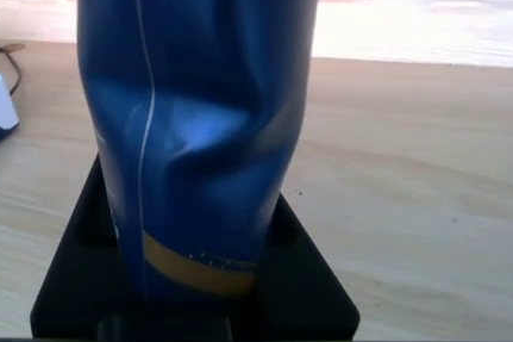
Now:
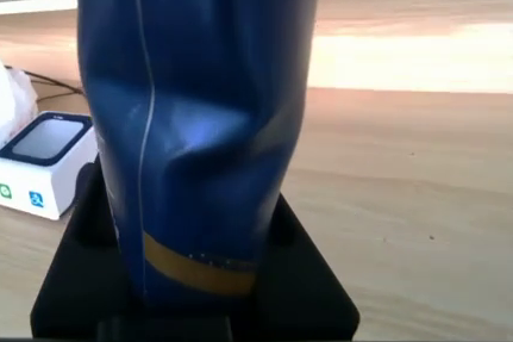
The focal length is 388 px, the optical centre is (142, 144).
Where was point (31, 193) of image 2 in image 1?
out of view
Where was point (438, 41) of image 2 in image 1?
[343, 7]
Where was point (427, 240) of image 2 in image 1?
[300, 196]
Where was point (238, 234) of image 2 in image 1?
on the gripper
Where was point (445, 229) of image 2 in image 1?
[318, 186]
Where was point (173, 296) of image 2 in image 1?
on the gripper
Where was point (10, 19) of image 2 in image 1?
out of view
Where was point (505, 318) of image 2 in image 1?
[346, 264]
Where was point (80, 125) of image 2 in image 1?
out of view
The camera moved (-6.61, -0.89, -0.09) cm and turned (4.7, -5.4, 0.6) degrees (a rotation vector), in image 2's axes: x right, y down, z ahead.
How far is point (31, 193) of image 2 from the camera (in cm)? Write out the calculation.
In image 1: out of view, so can't triangulate
Depth ≈ 38.8 cm
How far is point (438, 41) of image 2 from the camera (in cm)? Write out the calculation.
In image 1: (343, 7)
Lens distortion: too large to triangulate
Depth ≈ 45.3 cm
